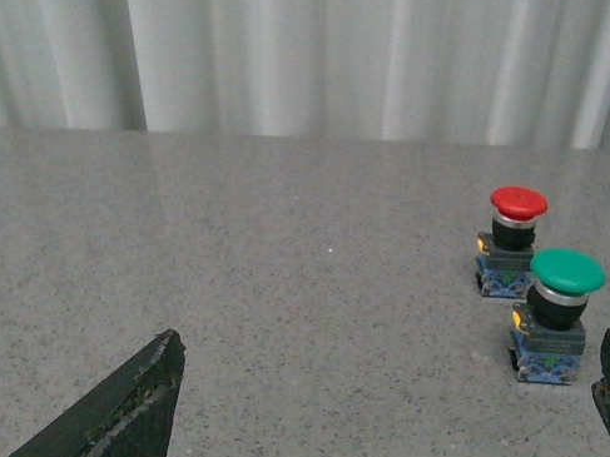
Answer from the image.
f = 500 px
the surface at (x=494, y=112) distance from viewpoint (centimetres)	64.4
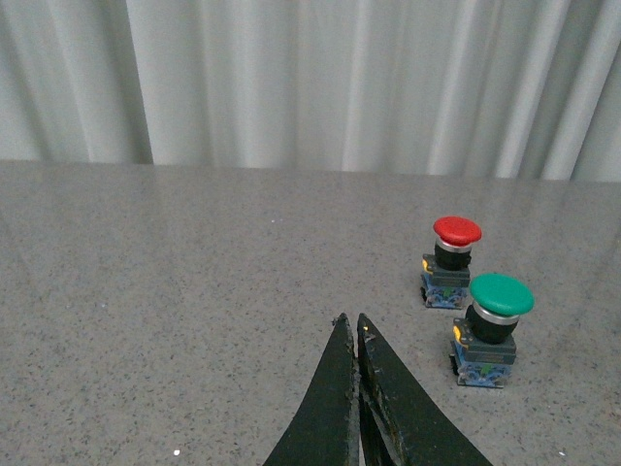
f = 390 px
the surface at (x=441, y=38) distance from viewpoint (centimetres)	55.8
